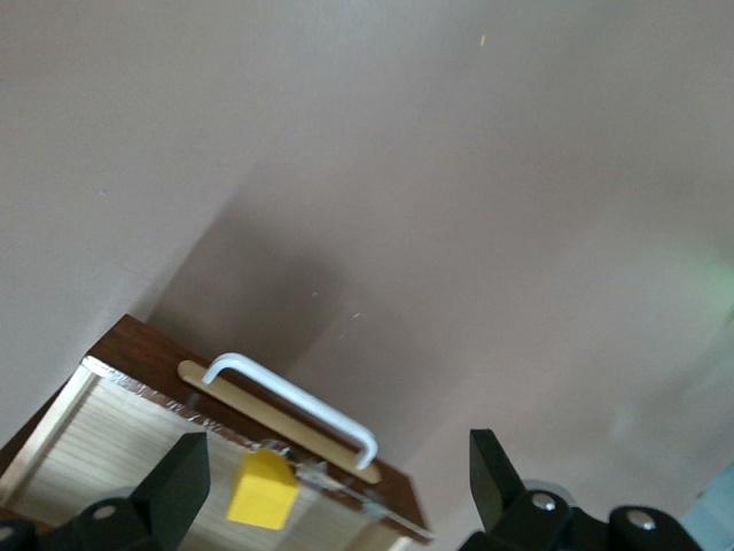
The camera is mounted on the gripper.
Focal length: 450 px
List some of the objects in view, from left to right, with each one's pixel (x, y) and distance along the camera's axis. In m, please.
- wooden drawer: [126, 403]; 0.380 m
- yellow block: [265, 489]; 0.368 m

